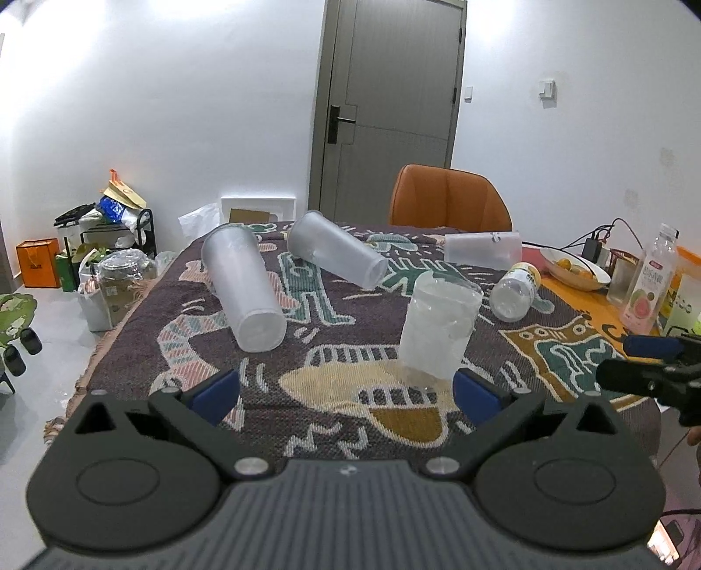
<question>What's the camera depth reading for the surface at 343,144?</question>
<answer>69.0 in</answer>
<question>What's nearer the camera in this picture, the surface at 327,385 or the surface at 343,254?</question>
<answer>The surface at 327,385</answer>
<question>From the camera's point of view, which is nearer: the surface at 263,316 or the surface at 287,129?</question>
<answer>The surface at 263,316</answer>
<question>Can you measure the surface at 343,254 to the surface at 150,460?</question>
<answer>16.8 in</answer>
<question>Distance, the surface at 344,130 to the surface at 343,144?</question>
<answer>3.6 in</answer>
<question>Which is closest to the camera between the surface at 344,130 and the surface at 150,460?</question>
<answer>The surface at 150,460</answer>
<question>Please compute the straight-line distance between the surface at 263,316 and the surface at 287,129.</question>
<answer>65.7 in</answer>
